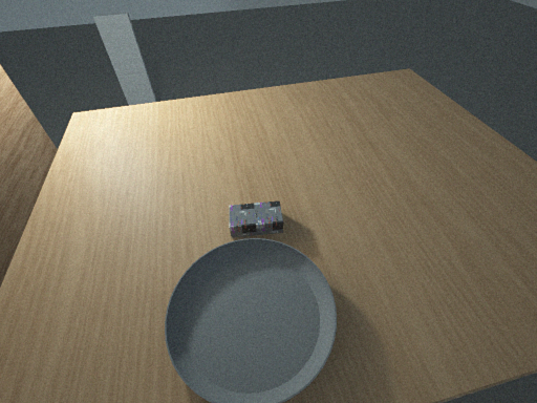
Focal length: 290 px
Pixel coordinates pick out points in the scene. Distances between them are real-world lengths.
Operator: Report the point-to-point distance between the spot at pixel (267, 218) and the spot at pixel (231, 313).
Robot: 6.4 in
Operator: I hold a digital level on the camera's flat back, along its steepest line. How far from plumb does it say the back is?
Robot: 47 degrees
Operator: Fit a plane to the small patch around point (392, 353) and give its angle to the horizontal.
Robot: 0 degrees
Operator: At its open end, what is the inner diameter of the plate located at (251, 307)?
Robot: 8.8 in
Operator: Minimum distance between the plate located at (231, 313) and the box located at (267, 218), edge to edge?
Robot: 1.0 in
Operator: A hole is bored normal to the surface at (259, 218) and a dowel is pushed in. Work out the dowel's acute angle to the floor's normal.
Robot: 1 degree
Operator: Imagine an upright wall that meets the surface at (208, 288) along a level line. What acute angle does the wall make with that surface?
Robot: 90 degrees
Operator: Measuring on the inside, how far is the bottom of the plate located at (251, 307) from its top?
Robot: 0.9 in
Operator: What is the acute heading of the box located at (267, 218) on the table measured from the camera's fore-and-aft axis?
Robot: 85 degrees
